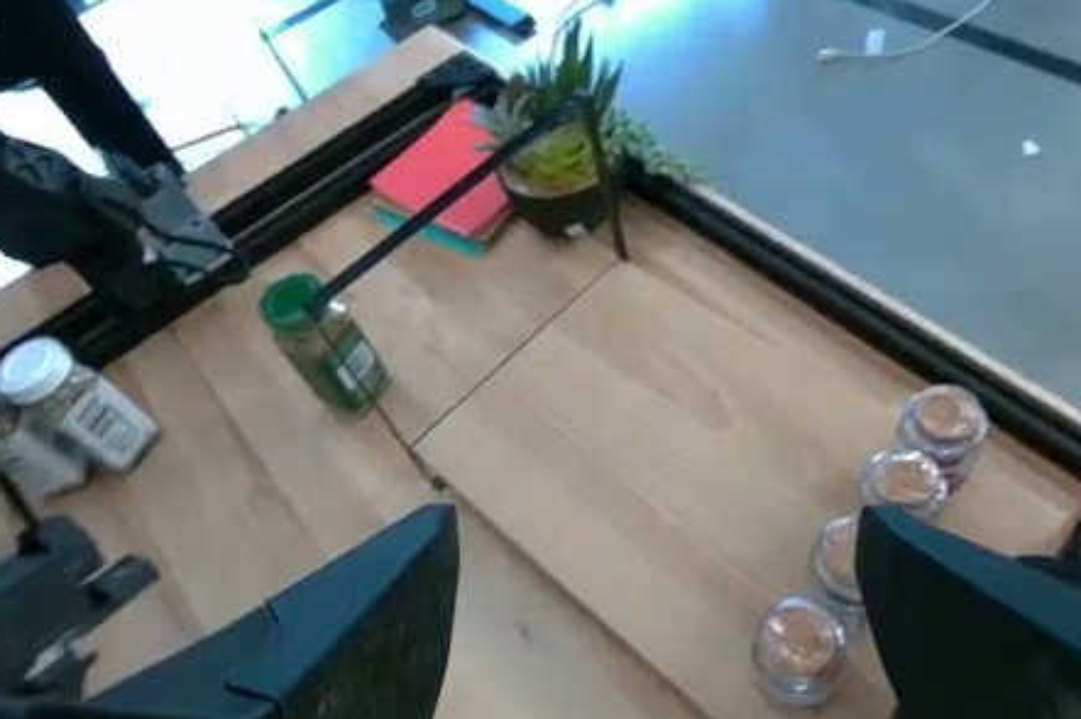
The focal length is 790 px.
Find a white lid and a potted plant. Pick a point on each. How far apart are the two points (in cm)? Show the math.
White lid: pixel (37, 365), depth ≈ 51.8 cm
Potted plant: pixel (553, 174), depth ≈ 58.8 cm
Offset in the image plane ≈ 36.9 cm
Depth offset = 58.8 - 51.8 = 7.0 cm
Straight-line distance = √(offset in the image plane² + depth offset²) = √(36.9² + 7.0²) = 37.6 cm
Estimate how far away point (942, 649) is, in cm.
8.4
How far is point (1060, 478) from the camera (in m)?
0.45
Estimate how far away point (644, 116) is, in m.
2.03
